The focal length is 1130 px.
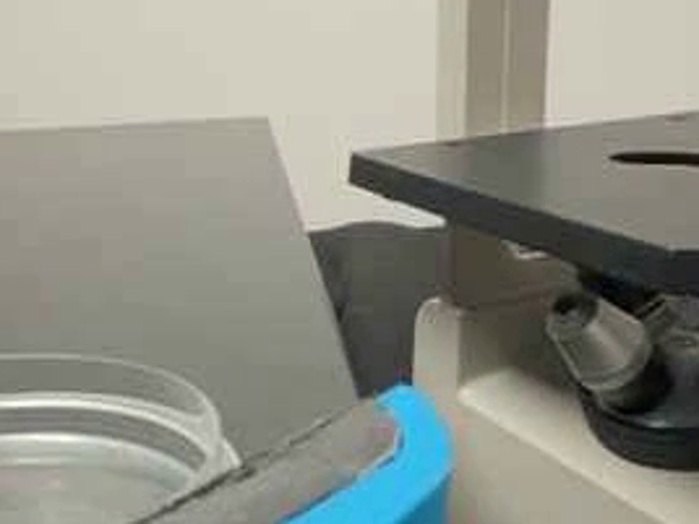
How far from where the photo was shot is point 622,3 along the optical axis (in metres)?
0.895

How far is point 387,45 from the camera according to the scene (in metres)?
0.994

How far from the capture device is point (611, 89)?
0.910m

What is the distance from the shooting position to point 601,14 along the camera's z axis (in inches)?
35.41

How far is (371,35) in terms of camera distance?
0.986m

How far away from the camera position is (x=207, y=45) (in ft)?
3.192
